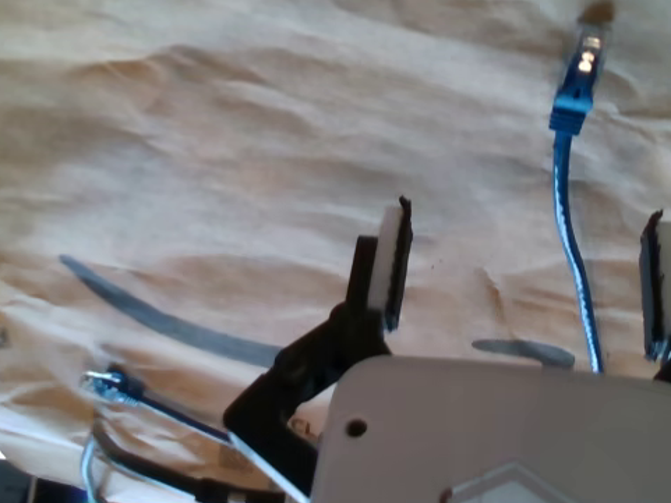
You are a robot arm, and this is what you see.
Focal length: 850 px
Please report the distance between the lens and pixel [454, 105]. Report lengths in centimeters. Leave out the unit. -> 31.5
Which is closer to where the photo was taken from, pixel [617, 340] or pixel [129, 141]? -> pixel [129, 141]
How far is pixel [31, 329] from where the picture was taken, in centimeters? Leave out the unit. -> 50.1
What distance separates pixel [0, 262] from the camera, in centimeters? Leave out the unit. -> 45.7
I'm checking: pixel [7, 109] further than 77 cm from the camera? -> Nope.
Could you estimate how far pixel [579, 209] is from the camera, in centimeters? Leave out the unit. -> 35.6
